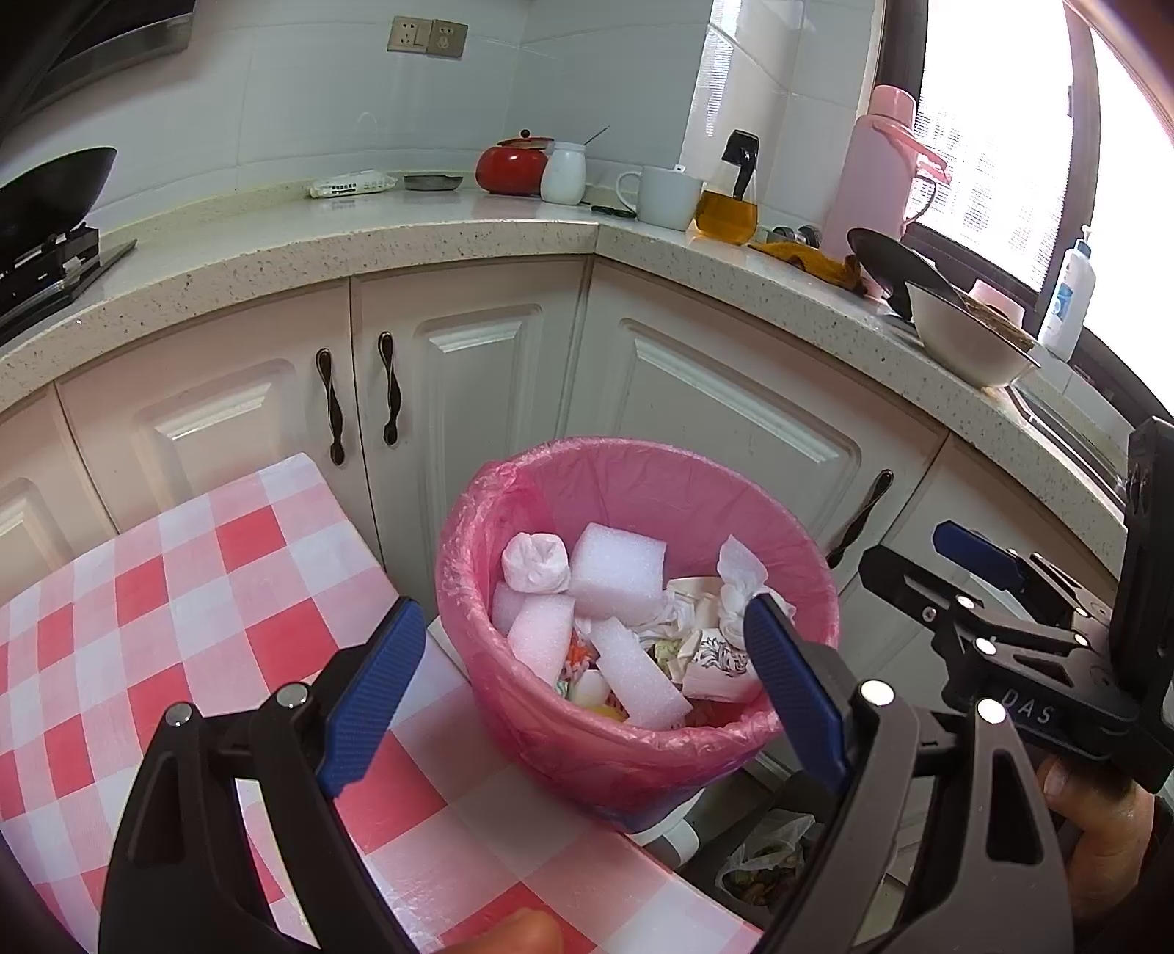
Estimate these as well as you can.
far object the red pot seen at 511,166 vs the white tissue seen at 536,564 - The red pot.
